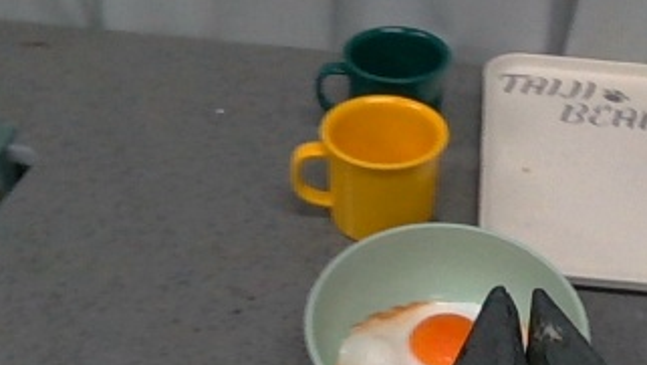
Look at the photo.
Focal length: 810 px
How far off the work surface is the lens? ~333 mm
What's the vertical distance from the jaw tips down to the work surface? ~260 mm
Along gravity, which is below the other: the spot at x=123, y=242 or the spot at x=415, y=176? The spot at x=123, y=242
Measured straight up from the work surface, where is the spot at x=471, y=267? ~38 mm
